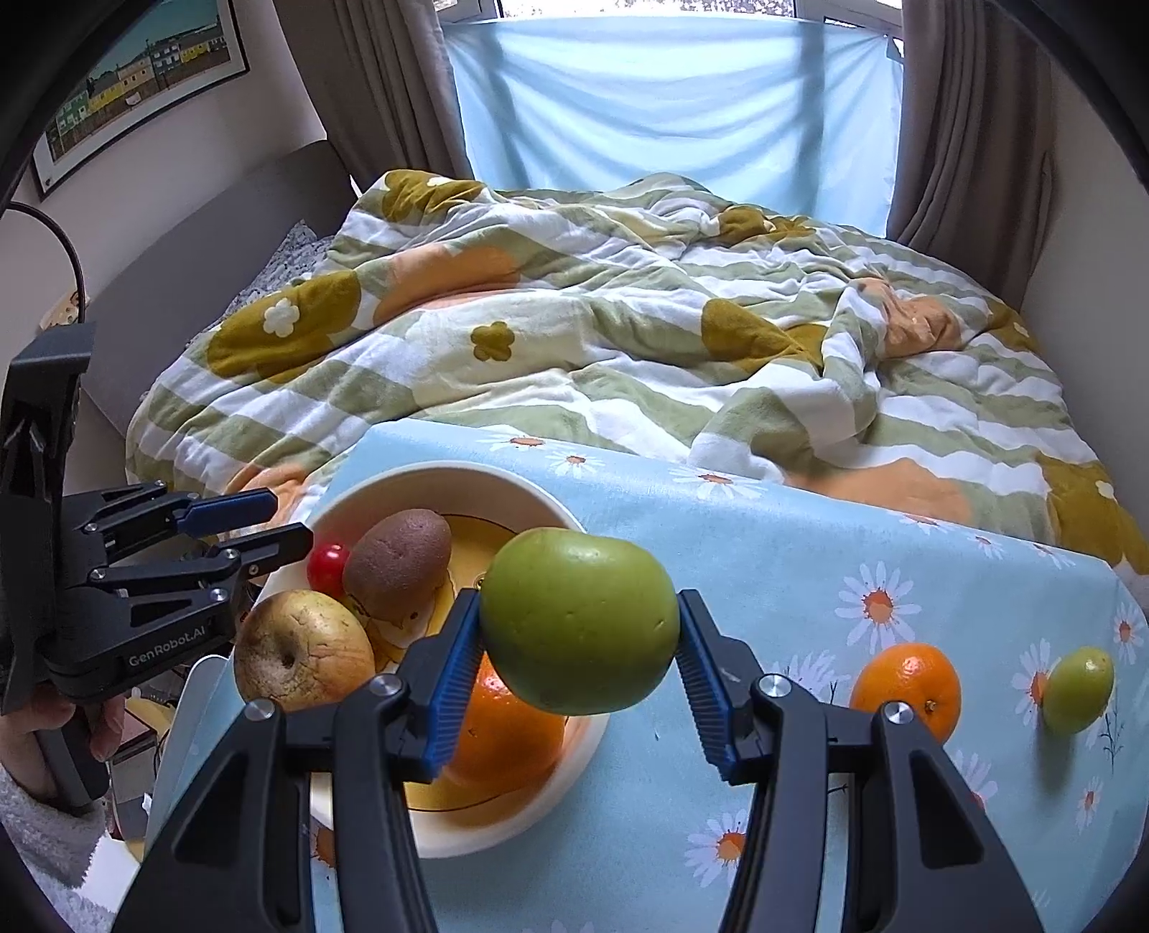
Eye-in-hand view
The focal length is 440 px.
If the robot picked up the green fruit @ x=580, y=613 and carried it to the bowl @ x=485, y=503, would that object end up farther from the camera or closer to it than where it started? farther
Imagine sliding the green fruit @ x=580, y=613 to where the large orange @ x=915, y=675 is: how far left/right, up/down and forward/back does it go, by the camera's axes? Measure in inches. 5.4 right / 2.0 down / 1.5 forward
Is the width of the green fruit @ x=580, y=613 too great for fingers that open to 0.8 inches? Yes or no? yes
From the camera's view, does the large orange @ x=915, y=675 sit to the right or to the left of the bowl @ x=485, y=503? right
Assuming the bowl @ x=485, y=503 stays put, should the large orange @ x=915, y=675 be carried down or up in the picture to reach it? up
